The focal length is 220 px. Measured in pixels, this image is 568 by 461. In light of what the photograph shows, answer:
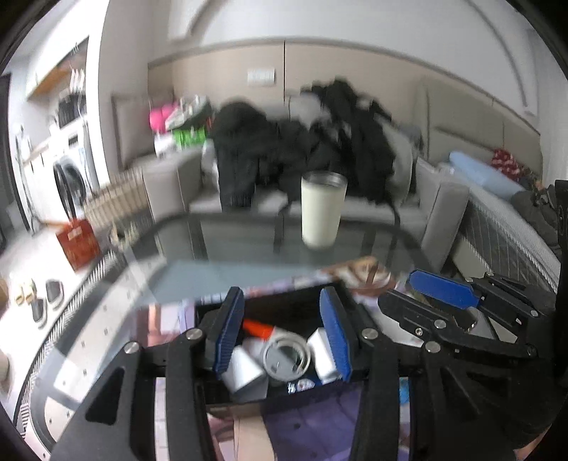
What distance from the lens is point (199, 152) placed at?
0.883 meters

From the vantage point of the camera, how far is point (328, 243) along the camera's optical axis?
1.414ft

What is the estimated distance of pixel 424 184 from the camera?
77.3 cm

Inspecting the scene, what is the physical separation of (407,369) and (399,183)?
0.910 meters

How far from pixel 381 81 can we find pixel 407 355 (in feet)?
5.047

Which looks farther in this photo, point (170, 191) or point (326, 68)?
point (326, 68)

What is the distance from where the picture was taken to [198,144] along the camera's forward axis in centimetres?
102.8

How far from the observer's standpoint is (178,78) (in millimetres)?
1115

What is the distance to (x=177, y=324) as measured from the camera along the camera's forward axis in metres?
0.266

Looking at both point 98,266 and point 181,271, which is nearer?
point 181,271

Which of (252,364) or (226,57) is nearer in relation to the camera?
(252,364)

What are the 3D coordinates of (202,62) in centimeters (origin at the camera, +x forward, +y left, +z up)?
(105.6, 54.2, 118.3)

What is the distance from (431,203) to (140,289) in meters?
0.984

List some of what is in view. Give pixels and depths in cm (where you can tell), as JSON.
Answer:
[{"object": "glass table", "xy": [227, 248]}, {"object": "grey round lid", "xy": [284, 358], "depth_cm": 20.2}, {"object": "grey sofa", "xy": [355, 209], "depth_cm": 77.4}]

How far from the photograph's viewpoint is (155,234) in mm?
495

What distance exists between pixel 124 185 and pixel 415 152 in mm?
1553

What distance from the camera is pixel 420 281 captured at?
0.139 meters

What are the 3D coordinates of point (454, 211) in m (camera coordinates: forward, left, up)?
(0.695, -0.716, 0.100)
